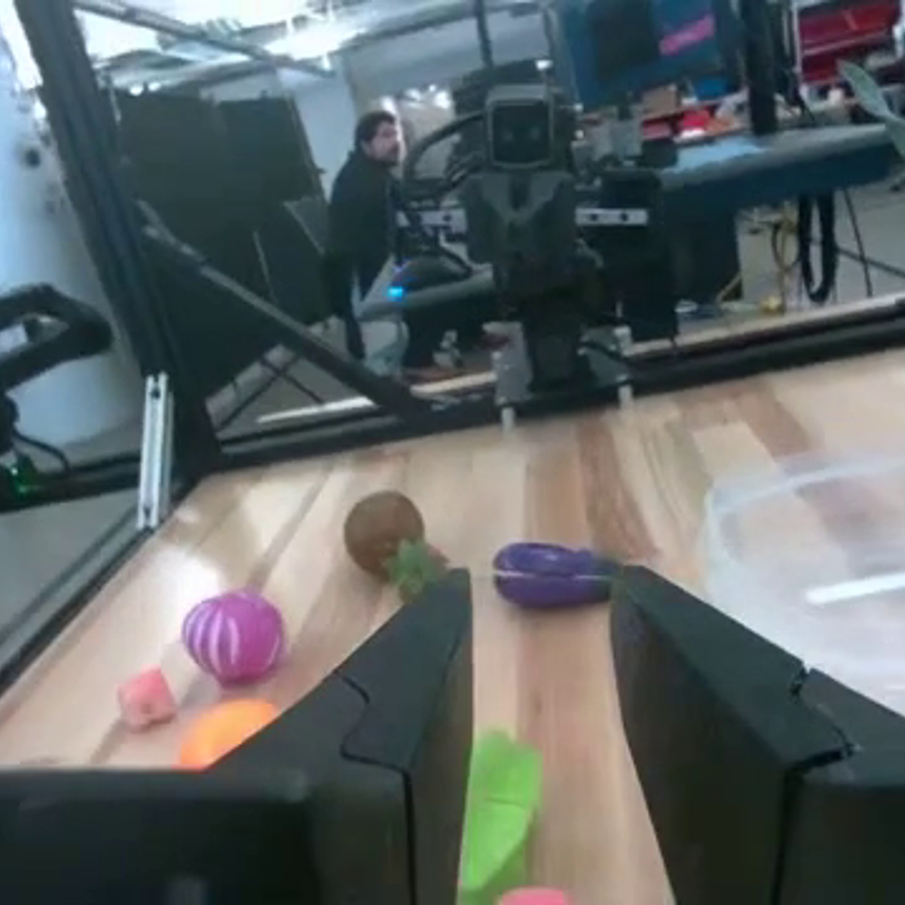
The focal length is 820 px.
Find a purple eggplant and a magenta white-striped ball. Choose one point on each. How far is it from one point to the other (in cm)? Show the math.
Purple eggplant: pixel (554, 576), depth ≈ 44.0 cm
Magenta white-striped ball: pixel (230, 624), depth ≈ 42.8 cm
Offset across the image ≈ 17.3 cm
Depth offset = 44.0 - 42.8 = 1.2 cm
Distance = √(offset across the image² + depth offset²) = √(17.3² + 1.2²) = 17.3 cm
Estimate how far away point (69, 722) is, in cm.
44.6
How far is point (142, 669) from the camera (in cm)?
48.5
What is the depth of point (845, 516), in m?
0.46
